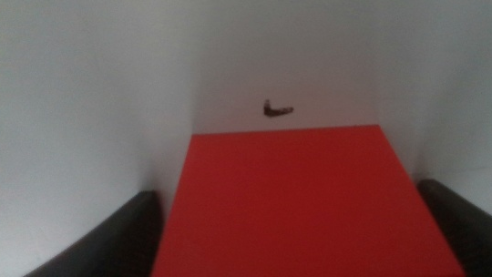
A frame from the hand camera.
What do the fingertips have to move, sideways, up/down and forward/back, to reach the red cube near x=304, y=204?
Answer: right by 0.000 m, up by 0.024 m and back by 0.030 m
